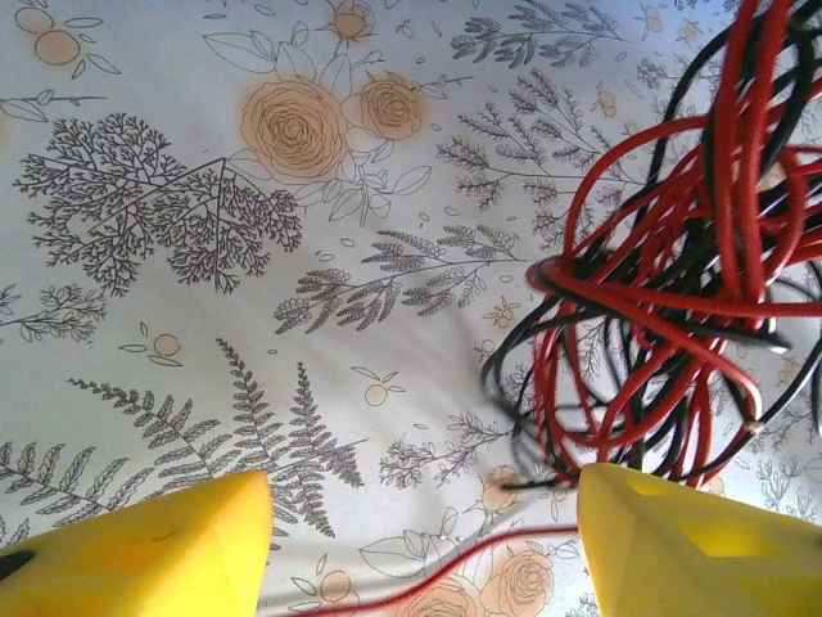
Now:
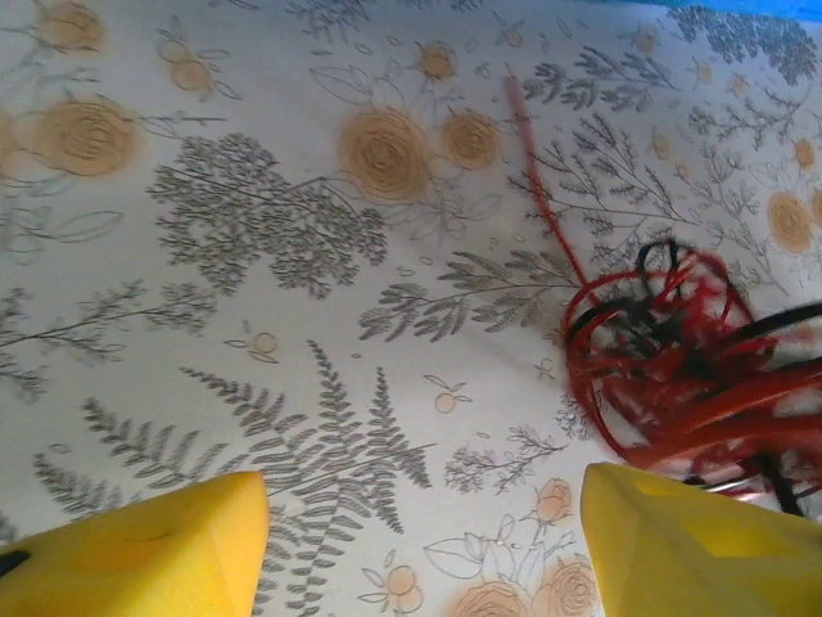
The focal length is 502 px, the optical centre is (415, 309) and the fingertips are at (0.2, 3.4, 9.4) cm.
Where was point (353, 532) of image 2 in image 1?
[279, 540]
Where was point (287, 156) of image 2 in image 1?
[180, 135]
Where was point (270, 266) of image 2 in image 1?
[167, 260]
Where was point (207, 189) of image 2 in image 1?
[87, 178]
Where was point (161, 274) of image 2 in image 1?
[37, 277]
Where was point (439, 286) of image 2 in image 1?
[364, 269]
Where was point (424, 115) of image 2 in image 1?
[339, 81]
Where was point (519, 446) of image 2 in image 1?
[460, 435]
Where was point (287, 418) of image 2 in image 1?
[196, 425]
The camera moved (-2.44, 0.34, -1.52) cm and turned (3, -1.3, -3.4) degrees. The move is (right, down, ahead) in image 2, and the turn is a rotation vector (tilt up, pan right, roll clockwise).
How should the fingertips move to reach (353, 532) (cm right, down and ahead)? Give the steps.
Same point in image 1: (279, 540)
Lens distortion: small
Corrected for the turn = (279, 540) rotated by (-3, 1.3, 3.4) degrees = (273, 563)
Shift in x = 273 − 353 = -80 px
Pixels from centre = 273 − 415 = -142 px
Depth = (focal length × move right − pixels from centre × move ahead) / shift = (502 × (-2.44) − (-142) × (-1.52)) / (-80) = (-1224.88 − 215.84) / (-80) = -1440.72 / (-80) = 18.0 cm
Right of the camera = (x − centre x) × depth / focal length = (353 − 415) × 18.0 / 502 = -2.2 cm
Down from the camera = (y − centre y) × depth / focal length = (532 − 309) × 18.0 / 502 = 8.0 cm
Offset = (right, down, depth) − fingertips = (-2.2, 8.0, 18.0) − (0.2, 3.4, 9.4) = (-2.4, 4.6, 8.6) cm
Between the fingers? no
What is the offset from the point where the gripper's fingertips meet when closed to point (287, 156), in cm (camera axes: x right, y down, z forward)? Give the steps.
Same point in image 1: (180, 135)
Lens distortion: small
Corrected for the turn = (180, 135) rotated by (-3, 1.3, 3.4) degrees = (207, 153)
Shift in x = 207 − 287 = -80 px
Pixels from centre = 207 − 415 = -208 px
Depth = (focal length × move right − pixels from centre × move ahead) / shift = (502 × (-2.44) − (-208) × (-1.52)) / (-80) = (-1224.88 − 316.16) / (-80) = -1541.04 / (-80) = 19.3 cm
Right of the camera = (x − centre x) × depth / focal length = (287 − 415) × 19.3 / 502 = -4.9 cm
Down from the camera = (y − centre y) × depth / focal length = (156 − 309) × 19.3 / 502 = -5.9 cm
Offset = (right, down, depth) − fingertips = (-4.9, -5.9, 19.3) − (0.2, 3.4, 9.4) = (-5.1, -9.3, 9.9) cm
Between the fingers? no
